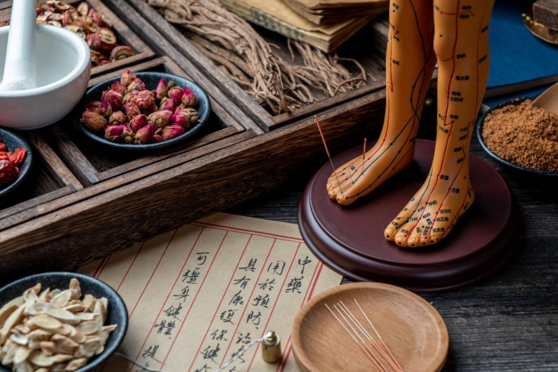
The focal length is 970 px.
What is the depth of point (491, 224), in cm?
65.3
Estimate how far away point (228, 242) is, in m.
0.684
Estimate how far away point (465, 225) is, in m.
0.654
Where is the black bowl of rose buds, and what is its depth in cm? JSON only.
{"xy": [143, 111], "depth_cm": 71.0}
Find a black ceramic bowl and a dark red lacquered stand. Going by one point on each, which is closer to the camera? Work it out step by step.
Black ceramic bowl: at (150, 86), depth ≈ 74.3 cm
Dark red lacquered stand: at (397, 263), depth ≈ 63.3 cm
Compare the depths: 63.3 < 74.3
Answer: dark red lacquered stand
